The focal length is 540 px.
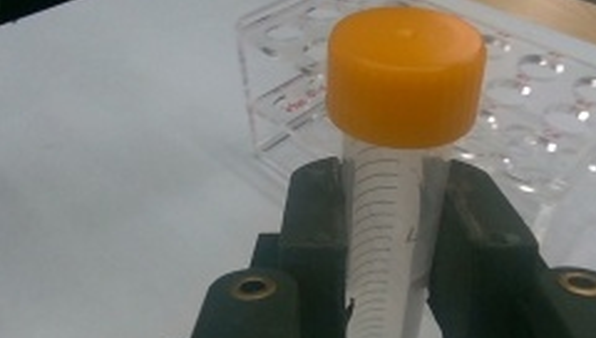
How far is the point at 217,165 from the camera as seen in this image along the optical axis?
28.5 centimetres

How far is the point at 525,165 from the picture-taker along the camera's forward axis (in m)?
0.17

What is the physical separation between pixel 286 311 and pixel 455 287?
2.8 cm

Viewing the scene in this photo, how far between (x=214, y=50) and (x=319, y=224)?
1.024 ft

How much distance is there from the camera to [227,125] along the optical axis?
310 mm

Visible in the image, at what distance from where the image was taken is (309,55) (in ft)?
0.75

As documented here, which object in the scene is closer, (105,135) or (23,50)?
(105,135)

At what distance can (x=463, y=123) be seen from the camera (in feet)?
0.21

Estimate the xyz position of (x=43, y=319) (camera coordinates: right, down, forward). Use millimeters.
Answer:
(-101, 60, 220)

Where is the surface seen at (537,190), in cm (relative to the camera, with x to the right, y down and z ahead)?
(7.4, 0.6, 16.0)

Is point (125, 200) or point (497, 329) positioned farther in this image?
point (125, 200)

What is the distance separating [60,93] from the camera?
34.1 cm

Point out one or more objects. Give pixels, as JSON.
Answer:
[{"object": "clear acrylic multi-well rack", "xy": [517, 100]}]

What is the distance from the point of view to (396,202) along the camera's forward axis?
7.2cm

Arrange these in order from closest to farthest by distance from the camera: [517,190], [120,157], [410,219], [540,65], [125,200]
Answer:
[410,219] → [517,190] → [540,65] → [125,200] → [120,157]

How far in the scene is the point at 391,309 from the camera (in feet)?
0.29

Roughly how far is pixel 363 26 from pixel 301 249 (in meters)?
0.03

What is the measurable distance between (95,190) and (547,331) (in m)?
0.25
